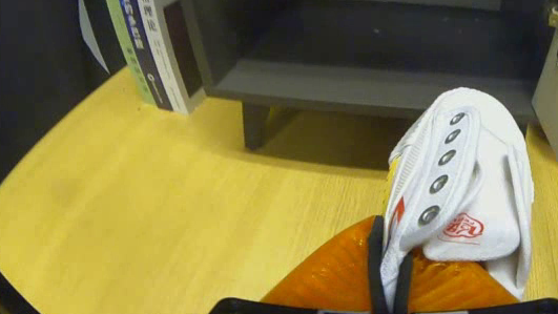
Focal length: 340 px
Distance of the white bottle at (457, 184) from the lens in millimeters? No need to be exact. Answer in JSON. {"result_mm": null}
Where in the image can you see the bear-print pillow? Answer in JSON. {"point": null}
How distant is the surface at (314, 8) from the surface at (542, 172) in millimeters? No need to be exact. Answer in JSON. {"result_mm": 433}
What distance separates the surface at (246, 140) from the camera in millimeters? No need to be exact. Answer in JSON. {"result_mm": 455}
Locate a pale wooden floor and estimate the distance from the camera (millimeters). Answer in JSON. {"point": [136, 216], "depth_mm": 412}
